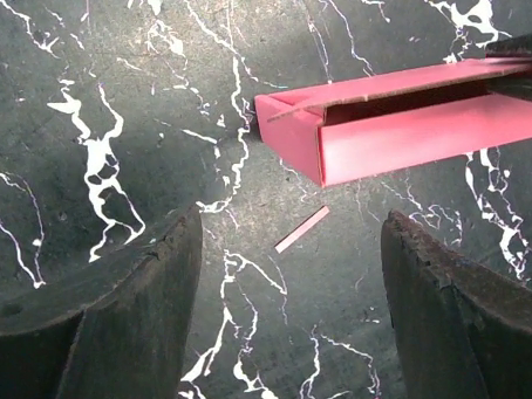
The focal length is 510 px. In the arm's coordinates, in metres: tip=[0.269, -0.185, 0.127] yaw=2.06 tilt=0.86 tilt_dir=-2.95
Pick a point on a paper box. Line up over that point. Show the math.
Paper box: pixel (356, 129)
Going straight down, the gripper lands at: (221, 173)
Gap right in the picture ≈ 0.036 m
Gap up in the picture ≈ 0.024 m
Picture right, in the arm's axes = (cos(yaw), sin(yaw)) = (cos(2.06), sin(2.06)) = (-0.470, 0.883)
Picture up, in the arm's axes = (-sin(yaw), cos(yaw)) = (-0.883, -0.470)
Move = gap right * picture right + gap up * picture up = 0.036 * (-0.470, 0.883) + 0.024 * (-0.883, -0.470) = (-0.038, 0.021) m
Target = tip + move = (0.269, -0.185) + (-0.038, 0.021) = (0.231, -0.164) m
Distance to move = sqrt((-0.038)^2 + 0.021^2) = 0.043 m
Lined up already (within 0.02 m)? 0.043 >= 0.02, so no
